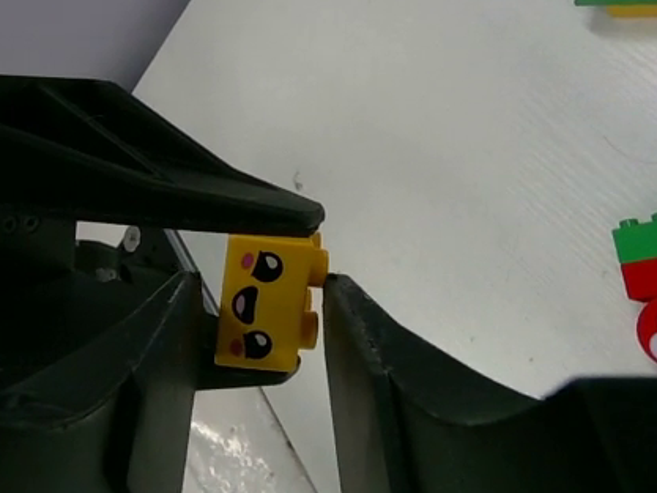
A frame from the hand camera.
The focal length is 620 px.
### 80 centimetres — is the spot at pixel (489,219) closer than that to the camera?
yes

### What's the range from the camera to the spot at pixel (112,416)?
7.0 centimetres

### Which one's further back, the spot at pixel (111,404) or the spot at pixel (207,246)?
the spot at pixel (207,246)

